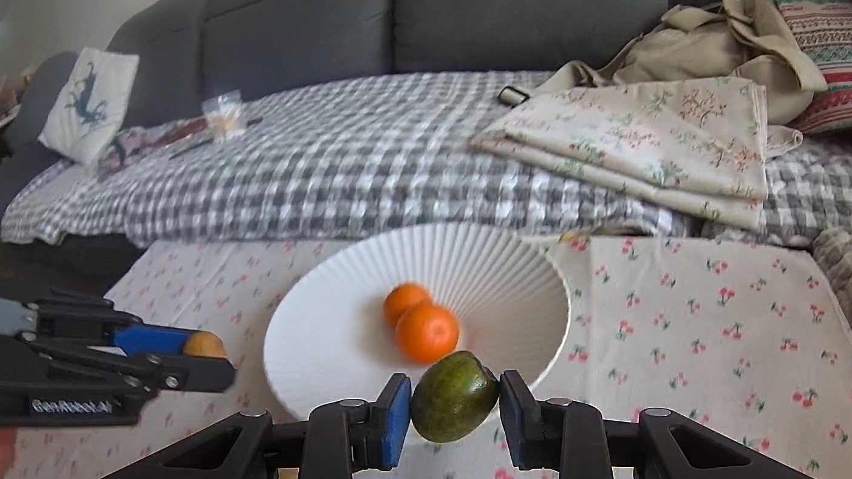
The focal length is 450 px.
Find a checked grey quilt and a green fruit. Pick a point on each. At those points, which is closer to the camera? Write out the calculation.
Checked grey quilt: pixel (356, 156), depth ≈ 50.0 cm
Green fruit: pixel (457, 392), depth ≈ 12.9 cm
Compare the depths: 12.9 < 50.0
Closer: green fruit
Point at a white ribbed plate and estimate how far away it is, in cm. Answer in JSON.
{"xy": [329, 346], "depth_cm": 32.2}
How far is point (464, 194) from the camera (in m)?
0.435
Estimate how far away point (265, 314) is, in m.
0.390
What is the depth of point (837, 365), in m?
0.217
